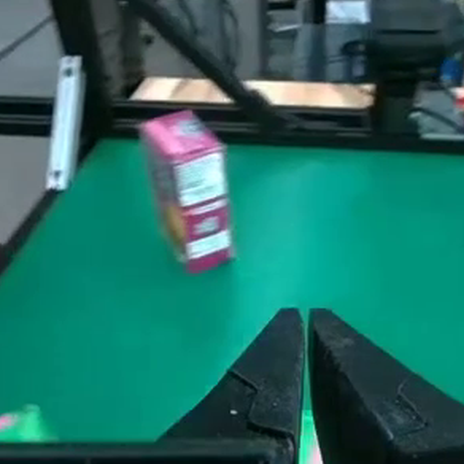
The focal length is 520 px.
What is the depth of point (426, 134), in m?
0.601
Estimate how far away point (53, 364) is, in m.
0.393
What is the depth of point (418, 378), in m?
0.074
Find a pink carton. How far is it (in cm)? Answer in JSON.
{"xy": [185, 148], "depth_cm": 39.2}
